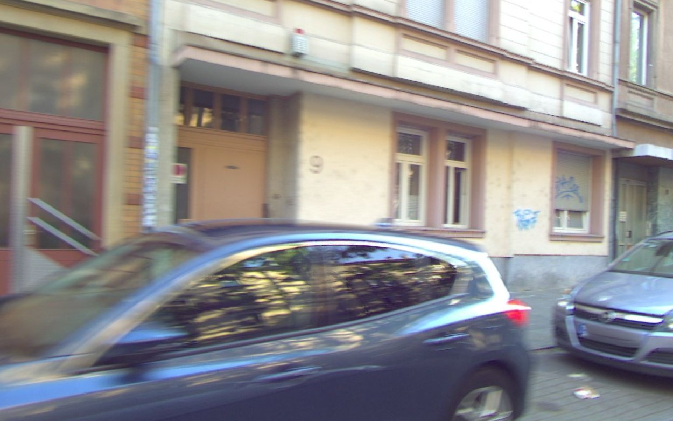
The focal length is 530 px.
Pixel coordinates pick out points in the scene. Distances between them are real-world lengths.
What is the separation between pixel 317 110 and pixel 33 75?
4072 millimetres

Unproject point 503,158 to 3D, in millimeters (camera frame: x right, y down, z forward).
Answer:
(3528, -1048, 11235)

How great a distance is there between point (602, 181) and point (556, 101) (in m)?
2.54

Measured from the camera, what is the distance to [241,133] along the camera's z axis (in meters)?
8.83

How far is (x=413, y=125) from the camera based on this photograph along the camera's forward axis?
10.3 metres

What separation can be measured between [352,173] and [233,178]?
2.03m

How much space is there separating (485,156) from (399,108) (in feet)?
7.97

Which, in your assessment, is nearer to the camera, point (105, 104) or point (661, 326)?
point (661, 326)

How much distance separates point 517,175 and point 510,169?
0.23 metres

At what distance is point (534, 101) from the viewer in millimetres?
11650

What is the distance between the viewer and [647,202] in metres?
14.4

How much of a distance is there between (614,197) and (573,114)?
299 centimetres

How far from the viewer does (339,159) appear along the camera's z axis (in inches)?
356

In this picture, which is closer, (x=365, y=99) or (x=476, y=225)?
(x=365, y=99)

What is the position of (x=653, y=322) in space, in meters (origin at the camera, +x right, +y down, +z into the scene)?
(2.94, 1.00, 4.88)

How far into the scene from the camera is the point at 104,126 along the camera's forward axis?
22.9ft

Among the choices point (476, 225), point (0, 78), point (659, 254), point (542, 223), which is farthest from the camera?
point (542, 223)

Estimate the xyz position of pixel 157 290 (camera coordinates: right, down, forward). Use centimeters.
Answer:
(-118, 51, 349)

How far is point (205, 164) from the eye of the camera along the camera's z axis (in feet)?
27.7

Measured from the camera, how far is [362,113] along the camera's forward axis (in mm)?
9281

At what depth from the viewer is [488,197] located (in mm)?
11029

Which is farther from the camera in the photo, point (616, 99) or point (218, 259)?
point (616, 99)

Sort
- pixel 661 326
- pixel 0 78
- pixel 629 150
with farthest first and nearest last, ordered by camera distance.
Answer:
pixel 629 150 → pixel 0 78 → pixel 661 326
